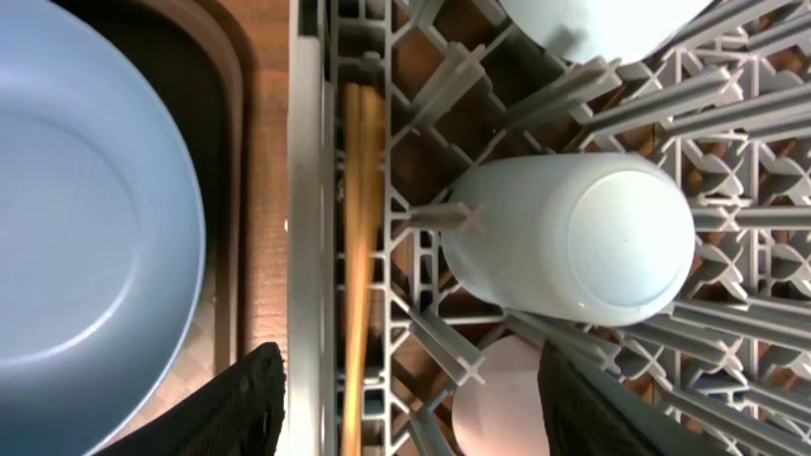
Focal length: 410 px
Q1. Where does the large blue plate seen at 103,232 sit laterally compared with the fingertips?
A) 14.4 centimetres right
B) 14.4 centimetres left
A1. B

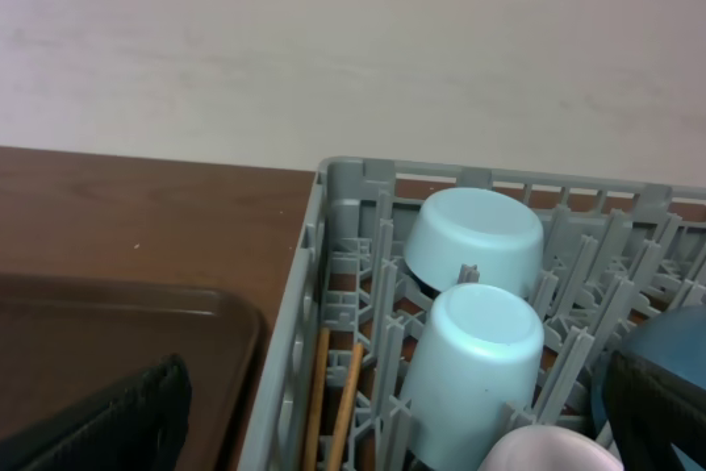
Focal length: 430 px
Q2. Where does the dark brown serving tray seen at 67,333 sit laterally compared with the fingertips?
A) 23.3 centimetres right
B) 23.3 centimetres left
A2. B

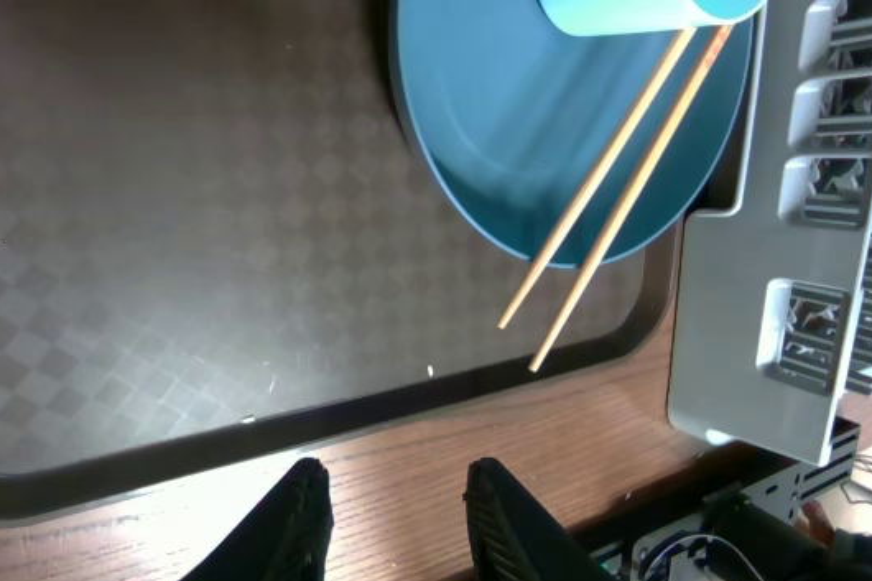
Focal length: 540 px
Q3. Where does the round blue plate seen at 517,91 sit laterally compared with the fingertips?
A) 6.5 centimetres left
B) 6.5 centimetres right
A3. B

